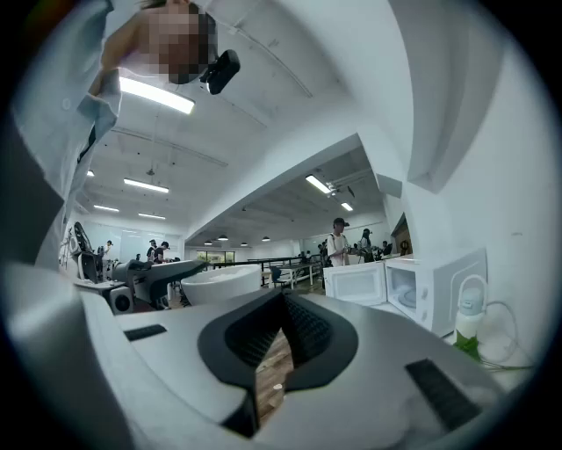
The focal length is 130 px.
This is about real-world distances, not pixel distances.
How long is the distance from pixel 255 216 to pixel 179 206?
3.531 metres

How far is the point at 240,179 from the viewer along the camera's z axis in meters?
2.356

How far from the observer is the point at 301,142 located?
143.3 centimetres

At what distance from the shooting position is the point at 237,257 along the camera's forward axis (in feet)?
16.440

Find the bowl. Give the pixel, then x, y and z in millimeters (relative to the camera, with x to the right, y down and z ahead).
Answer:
(220,284), at (-58, 59, 112)

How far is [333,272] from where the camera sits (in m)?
0.704

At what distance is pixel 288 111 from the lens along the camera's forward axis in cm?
166.4

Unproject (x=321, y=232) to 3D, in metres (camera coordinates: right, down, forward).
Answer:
(1.632, 0.453, 5.396)

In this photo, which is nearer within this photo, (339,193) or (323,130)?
(323,130)

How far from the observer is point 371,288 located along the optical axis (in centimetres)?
60.1

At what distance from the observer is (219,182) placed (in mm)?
3138

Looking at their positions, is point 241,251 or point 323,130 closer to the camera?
point 323,130

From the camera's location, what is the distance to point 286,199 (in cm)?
475.9

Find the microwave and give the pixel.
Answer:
(438, 294)

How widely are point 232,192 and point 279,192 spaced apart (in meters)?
1.991

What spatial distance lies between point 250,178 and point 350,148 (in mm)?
1530

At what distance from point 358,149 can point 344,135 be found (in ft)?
5.379

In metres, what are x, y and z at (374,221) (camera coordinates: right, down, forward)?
(3.474, -0.021, 4.444)

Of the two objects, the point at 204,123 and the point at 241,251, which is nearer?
the point at 204,123
